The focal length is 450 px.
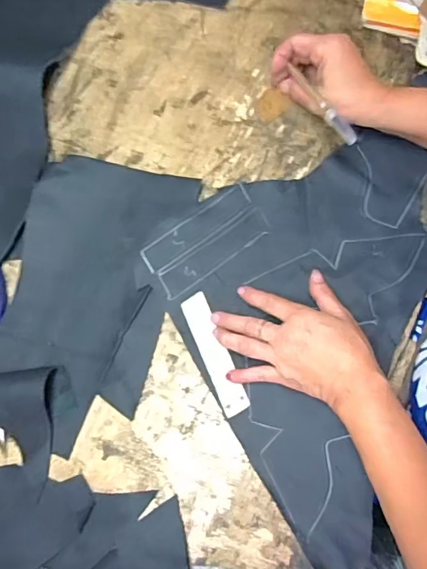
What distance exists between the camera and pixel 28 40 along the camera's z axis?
551 mm

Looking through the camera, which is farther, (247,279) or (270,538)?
(247,279)

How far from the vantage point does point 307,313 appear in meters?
0.374

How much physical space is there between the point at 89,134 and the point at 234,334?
0.907 ft

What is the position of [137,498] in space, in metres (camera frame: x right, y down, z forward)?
(-0.066, 0.193, 0.399)

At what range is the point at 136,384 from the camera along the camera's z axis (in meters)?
0.427

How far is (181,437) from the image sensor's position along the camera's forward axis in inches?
16.02

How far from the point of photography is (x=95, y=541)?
0.385 metres

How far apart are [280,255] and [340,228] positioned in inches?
2.55

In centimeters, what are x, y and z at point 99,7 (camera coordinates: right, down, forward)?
(-12.4, -31.1, 55.2)

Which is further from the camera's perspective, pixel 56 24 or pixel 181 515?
pixel 56 24

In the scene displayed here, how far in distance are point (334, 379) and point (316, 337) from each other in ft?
0.124

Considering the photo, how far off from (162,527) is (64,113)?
43.5cm

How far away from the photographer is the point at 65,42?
546 millimetres

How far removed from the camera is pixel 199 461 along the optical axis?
0.399 m

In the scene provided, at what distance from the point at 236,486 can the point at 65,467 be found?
157mm

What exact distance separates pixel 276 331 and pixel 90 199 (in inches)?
8.95

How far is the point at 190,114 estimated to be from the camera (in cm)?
49.9

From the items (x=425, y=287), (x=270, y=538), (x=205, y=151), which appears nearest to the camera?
(x=270, y=538)

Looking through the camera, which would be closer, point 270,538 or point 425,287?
point 270,538

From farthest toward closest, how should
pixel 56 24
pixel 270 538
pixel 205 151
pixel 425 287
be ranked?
pixel 56 24
pixel 205 151
pixel 425 287
pixel 270 538

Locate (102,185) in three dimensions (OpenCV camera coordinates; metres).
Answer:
(-0.107, -0.097, 0.471)

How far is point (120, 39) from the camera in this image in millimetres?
537
